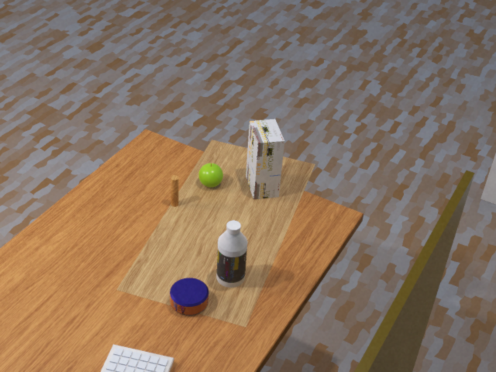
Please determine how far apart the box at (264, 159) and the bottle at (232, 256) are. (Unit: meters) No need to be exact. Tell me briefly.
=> Somewhere around 0.3 m.
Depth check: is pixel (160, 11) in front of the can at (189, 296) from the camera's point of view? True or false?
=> false
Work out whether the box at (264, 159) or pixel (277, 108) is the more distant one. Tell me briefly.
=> Looks like pixel (277, 108).
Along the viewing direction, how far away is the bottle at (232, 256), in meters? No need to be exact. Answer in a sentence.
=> The camera is 1.6 m from the bottle at (232, 256).
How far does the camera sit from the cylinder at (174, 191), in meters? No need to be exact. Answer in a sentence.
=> I'd estimate 1.9 m.
